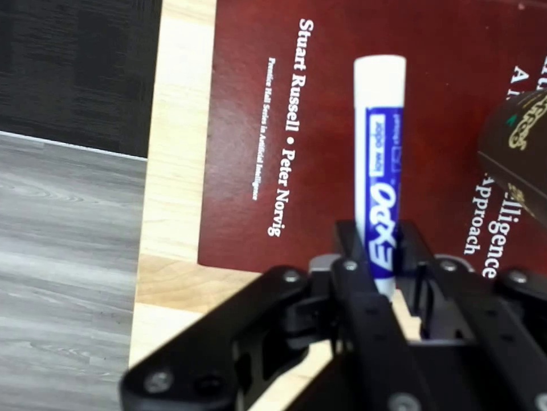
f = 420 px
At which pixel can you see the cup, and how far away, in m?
(537, 132), 0.17 m

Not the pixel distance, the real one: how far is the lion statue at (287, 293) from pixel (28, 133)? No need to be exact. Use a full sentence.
I can't tell, because I don't see any lion statue.

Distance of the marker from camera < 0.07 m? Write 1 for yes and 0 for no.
0

